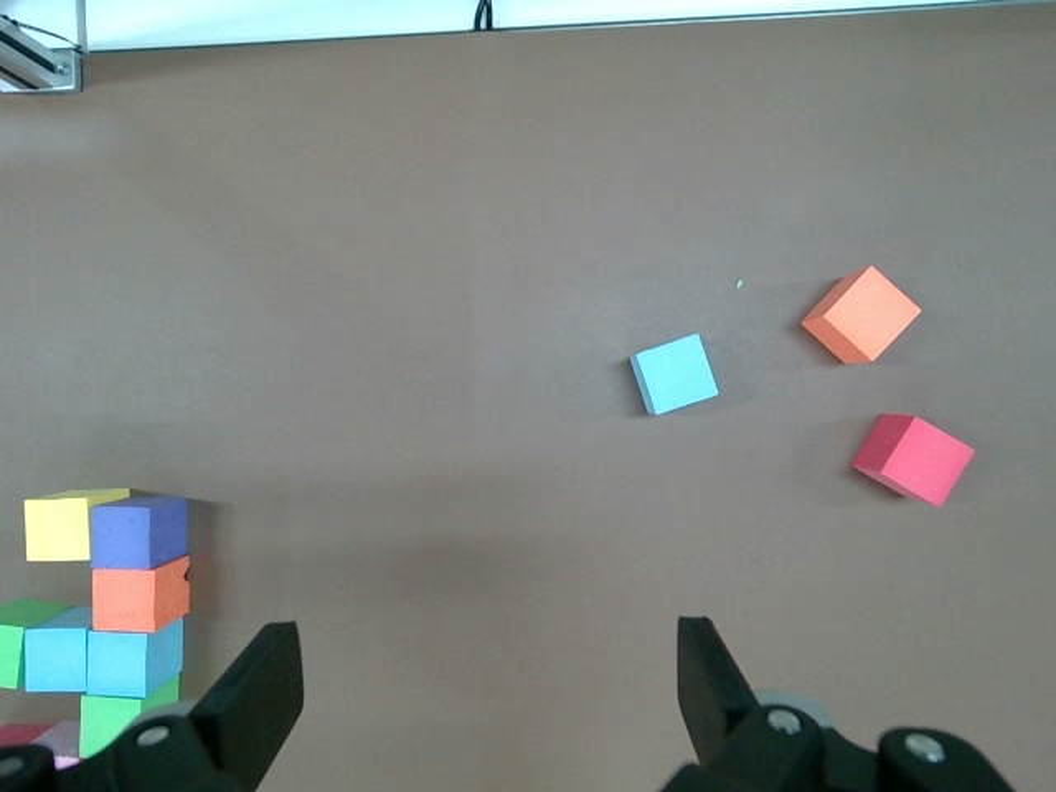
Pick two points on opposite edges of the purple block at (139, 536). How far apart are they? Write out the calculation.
Real span ≈ 6.7 cm
Opposite edges: (139, 497), (139, 568)
Span in the image = 568 - 497 = 71 px
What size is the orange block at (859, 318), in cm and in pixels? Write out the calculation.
Real span ≈ 7.9 cm
Opposite edges: (830, 351), (892, 282)
Span in the image = √((892 - 830)² + (351 - 282)²) = 93 px
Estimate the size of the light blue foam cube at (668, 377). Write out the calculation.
Real span ≈ 6.4 cm
Opposite edges: (639, 387), (708, 364)
Span in the image = √((708 - 639)² + (387 - 364)²) = 73 px
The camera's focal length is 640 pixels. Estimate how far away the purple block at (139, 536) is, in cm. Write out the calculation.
Distance = focal length · real span / span in the image = 640 · 6.7 / 71 = 60.4 cm
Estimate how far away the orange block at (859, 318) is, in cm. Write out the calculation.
Distance = focal length · real span / span in the image = 640 · 7.9 / 93 = 54.4 cm
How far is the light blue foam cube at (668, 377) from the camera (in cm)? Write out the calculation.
Distance = focal length · real span / span in the image = 640 · 6.4 / 73 = 56.1 cm
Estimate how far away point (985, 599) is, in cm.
61.5
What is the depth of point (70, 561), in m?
0.666
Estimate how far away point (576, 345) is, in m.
0.633
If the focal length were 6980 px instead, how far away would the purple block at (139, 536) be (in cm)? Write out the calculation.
Distance = focal length · real span / span in the image = 6980 · 6.7 / 71 = 658.7 cm
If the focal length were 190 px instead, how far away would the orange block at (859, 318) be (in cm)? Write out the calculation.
Distance = focal length · real span / span in the image = 190 · 7.9 / 93 = 16.1 cm
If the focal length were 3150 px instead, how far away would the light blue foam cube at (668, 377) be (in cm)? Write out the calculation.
Distance = focal length · real span / span in the image = 3150 · 6.4 / 73 = 276.2 cm
